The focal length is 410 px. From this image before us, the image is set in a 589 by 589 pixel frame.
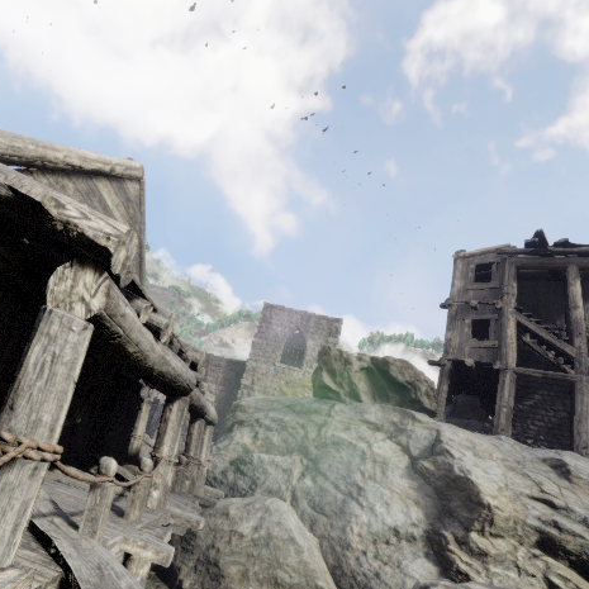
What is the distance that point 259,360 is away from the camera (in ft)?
96.2

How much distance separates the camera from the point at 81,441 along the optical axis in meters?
8.73

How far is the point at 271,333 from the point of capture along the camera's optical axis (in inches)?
1184

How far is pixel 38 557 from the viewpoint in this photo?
3.26 metres

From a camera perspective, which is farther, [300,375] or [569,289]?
[300,375]

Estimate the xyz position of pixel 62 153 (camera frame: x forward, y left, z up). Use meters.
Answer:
(5.88, 3.59, 2.17)

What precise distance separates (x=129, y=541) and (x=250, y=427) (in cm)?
1087

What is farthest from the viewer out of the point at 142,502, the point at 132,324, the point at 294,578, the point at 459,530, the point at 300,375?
the point at 300,375

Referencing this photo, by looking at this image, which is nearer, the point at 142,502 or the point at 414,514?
the point at 142,502

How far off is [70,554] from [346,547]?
8346mm

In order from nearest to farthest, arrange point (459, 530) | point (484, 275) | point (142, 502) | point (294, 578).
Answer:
point (142, 502)
point (294, 578)
point (459, 530)
point (484, 275)

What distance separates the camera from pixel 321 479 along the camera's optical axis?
39.8ft

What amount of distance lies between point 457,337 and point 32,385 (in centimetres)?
1799

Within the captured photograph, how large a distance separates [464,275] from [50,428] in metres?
19.5

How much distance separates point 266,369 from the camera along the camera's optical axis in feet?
95.3

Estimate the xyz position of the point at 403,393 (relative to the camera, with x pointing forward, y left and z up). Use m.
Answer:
(14.24, -3.61, -3.30)

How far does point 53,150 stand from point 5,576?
17.7 ft

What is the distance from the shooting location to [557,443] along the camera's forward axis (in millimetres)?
16970

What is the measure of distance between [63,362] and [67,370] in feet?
0.22

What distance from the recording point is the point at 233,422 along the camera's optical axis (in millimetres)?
16063

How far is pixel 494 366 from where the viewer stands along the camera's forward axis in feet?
55.6

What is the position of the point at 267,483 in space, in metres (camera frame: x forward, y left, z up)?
(12.62, 0.87, -5.70)

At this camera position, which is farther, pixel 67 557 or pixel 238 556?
pixel 238 556
